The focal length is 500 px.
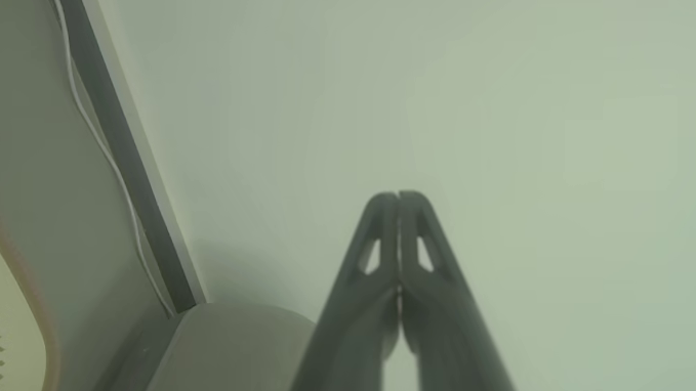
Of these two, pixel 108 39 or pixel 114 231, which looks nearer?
pixel 108 39

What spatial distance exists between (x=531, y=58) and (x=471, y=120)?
5.00 inches

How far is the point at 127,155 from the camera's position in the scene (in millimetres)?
878

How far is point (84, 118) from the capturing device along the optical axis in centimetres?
81.4

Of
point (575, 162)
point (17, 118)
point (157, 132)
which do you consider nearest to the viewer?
point (17, 118)

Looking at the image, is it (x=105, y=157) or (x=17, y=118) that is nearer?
(x=17, y=118)

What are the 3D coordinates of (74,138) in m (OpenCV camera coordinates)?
(-0.403, -0.086, 0.787)

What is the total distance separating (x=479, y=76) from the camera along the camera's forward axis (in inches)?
27.87

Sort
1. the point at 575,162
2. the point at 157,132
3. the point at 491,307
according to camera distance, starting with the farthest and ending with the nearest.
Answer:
the point at 491,307 > the point at 157,132 > the point at 575,162

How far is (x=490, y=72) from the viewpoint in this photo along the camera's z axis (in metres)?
0.701

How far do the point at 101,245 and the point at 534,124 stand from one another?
0.707m

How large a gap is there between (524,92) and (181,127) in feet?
1.780

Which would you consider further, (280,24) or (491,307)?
(491,307)

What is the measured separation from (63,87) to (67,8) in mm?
113

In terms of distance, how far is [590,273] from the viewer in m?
0.867

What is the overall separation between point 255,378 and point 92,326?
0.914ft

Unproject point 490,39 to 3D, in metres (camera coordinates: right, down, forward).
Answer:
(0.201, -0.220, 0.676)

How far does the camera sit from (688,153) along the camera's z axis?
2.337ft

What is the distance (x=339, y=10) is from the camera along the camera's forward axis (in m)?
0.691

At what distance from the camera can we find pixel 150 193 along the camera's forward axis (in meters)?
0.917

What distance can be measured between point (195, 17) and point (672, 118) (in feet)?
2.349

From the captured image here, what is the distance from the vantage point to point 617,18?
2.062ft

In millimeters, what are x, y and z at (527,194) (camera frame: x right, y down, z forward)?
(298, -1, 803)
